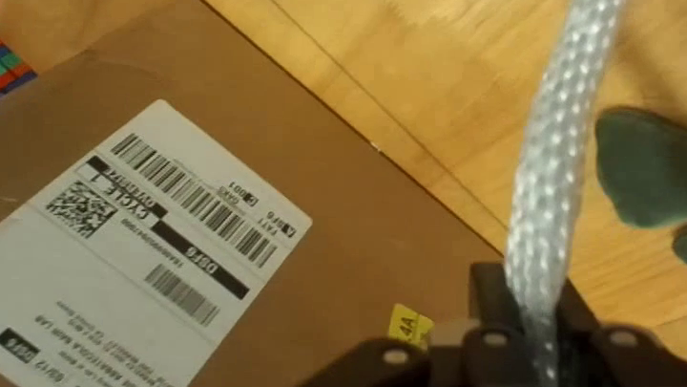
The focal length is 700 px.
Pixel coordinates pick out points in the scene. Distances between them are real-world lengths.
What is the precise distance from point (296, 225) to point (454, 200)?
112 millimetres

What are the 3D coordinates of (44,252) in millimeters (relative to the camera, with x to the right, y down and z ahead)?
(-123, 25, 299)

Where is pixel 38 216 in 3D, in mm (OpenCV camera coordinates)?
(-128, 10, 306)

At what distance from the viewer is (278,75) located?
42.5 centimetres

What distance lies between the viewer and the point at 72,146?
13.06 inches

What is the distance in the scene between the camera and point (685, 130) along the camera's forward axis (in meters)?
0.319

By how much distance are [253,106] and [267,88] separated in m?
0.020

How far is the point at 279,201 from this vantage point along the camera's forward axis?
37.1 centimetres

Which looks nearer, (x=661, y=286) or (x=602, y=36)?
(x=602, y=36)

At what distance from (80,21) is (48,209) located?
0.750 feet

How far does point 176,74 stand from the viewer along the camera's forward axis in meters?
0.386

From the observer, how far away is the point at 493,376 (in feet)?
0.374

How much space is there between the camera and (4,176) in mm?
309

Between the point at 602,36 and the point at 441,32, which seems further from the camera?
the point at 441,32

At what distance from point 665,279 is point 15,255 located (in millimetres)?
331

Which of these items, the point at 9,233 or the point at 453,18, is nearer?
the point at 9,233

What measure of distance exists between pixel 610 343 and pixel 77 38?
0.466 meters

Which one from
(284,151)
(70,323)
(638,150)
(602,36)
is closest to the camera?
(602,36)

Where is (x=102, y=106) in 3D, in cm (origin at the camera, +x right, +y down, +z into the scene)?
(-11.7, -4.2, 35.3)

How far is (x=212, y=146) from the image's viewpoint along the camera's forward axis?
1.208ft

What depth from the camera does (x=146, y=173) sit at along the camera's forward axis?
13.43 inches

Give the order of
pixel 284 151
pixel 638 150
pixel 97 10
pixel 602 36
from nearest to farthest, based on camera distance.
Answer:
pixel 602 36, pixel 638 150, pixel 284 151, pixel 97 10
